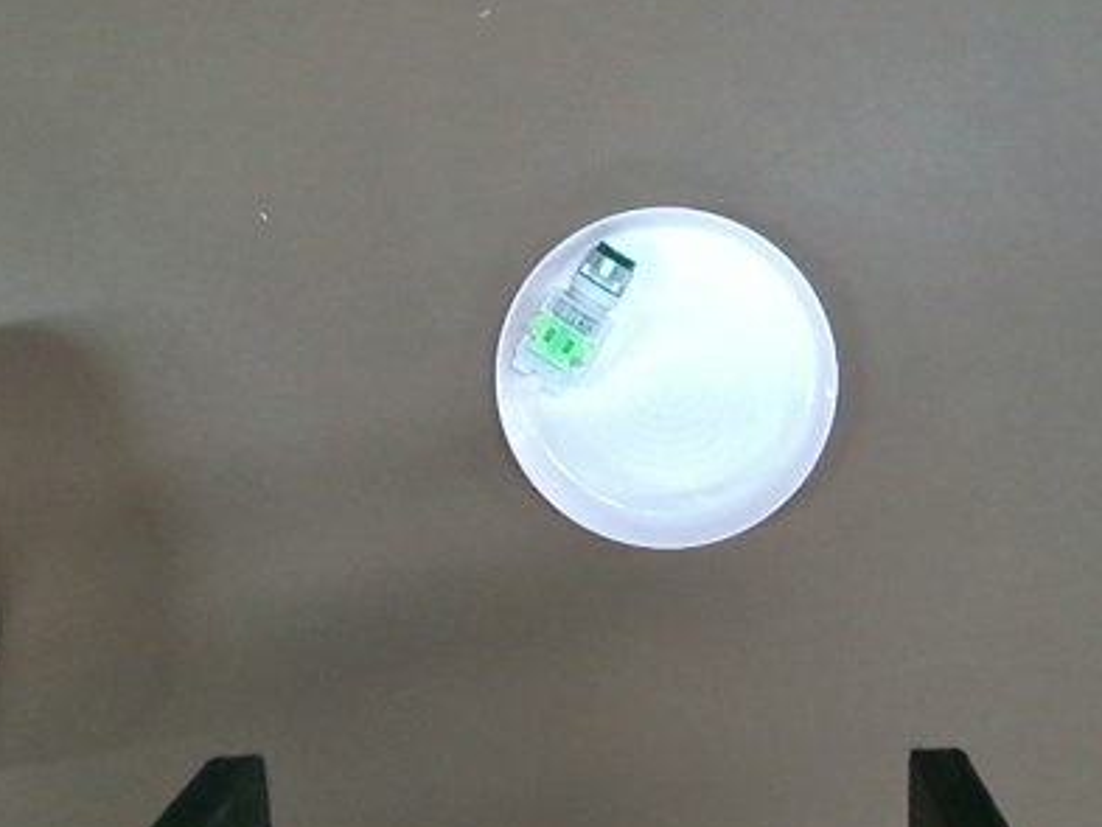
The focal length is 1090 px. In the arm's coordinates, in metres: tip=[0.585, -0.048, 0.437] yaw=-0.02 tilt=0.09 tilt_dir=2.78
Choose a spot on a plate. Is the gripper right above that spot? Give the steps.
Plate: pixel (691, 430)
Spot straight below the gripper: (706, 417)
Error right in the image: about -0.008 m
Error up in the image: about -0.007 m
Image right, in the arm's axes = (cos(yaw), sin(yaw)) = (cos(-0.02), sin(-0.02)) = (1.000, -0.020)
Image up, in the arm's axes = (-sin(yaw), cos(yaw)) = (0.020, 1.000)
Move = error right * image right + error up * image up = -0.008 * (1.000, -0.020) + (-0.007) * (0.020, 1.000) = (-0.008, -0.007) m
Target = tip + move = (0.585, -0.048) + (-0.008, -0.007) = (0.577, -0.055) m
Length of the move = sqrt((-0.008)^2 + (-0.007)^2) = 0.011 m
Lined up (within 0.02 m)? 0.011 < 0.02, so yes
